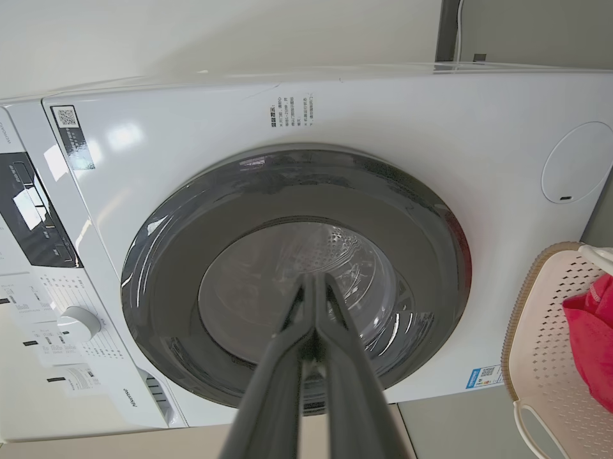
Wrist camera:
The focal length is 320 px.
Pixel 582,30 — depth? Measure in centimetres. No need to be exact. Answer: 51 centimetres.
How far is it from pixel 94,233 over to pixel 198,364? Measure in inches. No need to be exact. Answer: 10 inches.
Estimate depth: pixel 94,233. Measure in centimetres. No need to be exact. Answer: 43 centimetres.
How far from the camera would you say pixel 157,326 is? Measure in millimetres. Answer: 456 millimetres.
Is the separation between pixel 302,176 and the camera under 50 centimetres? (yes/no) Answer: Yes.
